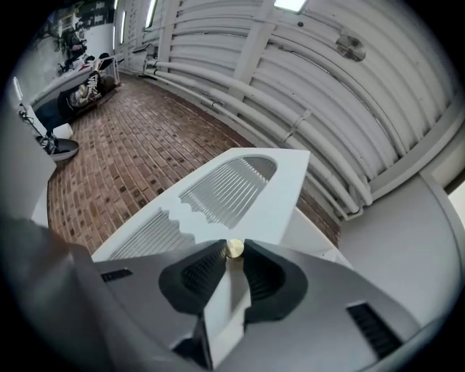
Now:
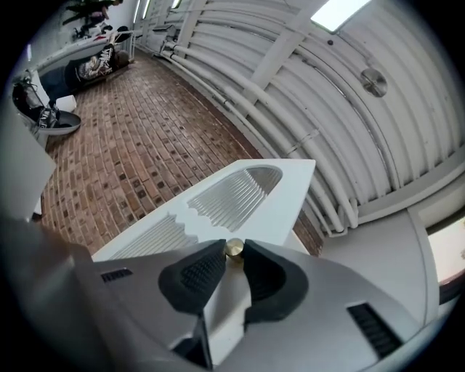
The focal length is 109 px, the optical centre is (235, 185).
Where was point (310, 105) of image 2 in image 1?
[297, 90]
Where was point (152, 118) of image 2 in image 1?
[146, 132]
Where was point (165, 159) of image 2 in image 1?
[162, 166]
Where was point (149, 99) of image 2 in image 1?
[140, 115]
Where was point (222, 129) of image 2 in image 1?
[215, 130]
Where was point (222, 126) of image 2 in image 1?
[214, 128]
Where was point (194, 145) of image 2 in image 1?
[189, 149]
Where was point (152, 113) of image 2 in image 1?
[145, 127]
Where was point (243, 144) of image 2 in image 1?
[238, 141]
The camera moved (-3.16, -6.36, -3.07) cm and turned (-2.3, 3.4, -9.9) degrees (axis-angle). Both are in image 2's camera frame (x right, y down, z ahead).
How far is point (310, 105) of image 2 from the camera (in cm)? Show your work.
Same point in image 1: (297, 90)
Lens distortion: too large to triangulate
Depth: about 83.2 cm
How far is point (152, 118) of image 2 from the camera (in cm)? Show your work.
Same point in image 1: (146, 132)
Lens distortion: too large to triangulate
Depth: about 70.8 cm
